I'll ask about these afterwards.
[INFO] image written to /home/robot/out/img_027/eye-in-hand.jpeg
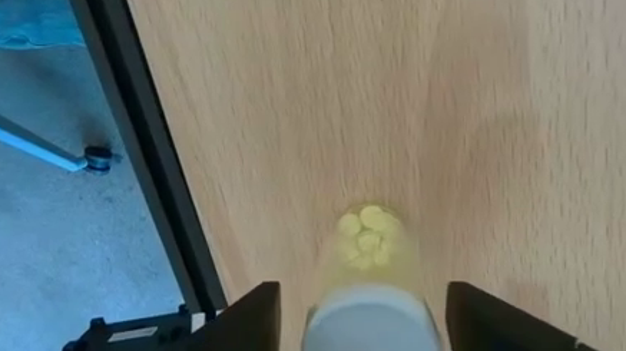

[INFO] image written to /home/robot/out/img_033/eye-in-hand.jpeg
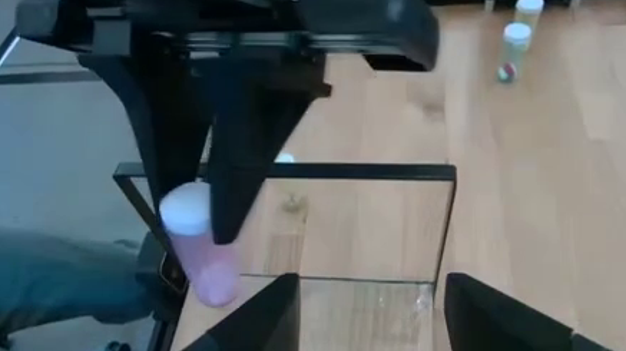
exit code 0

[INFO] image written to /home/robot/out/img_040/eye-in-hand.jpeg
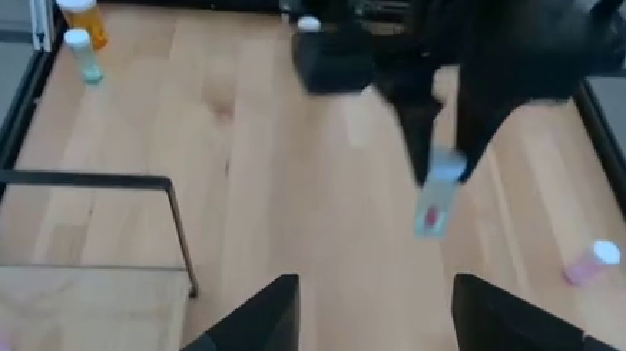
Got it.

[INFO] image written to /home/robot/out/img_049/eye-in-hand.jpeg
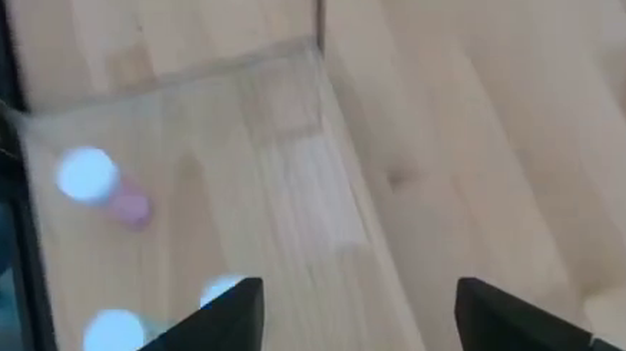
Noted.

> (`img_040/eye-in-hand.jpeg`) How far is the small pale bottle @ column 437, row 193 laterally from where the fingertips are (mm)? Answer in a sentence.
Centering the tool tip on the small pale bottle @ column 437, row 193 calls for a sideways translation of 64 mm to the right.
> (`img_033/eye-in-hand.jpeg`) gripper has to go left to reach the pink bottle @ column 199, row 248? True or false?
true
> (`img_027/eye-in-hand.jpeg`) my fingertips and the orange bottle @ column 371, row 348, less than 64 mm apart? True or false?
true
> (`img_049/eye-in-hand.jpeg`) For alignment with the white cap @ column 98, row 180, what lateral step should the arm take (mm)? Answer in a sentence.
The horizontal offset in the image from the tool tip to the white cap @ column 98, row 180 is 118 mm to the left.
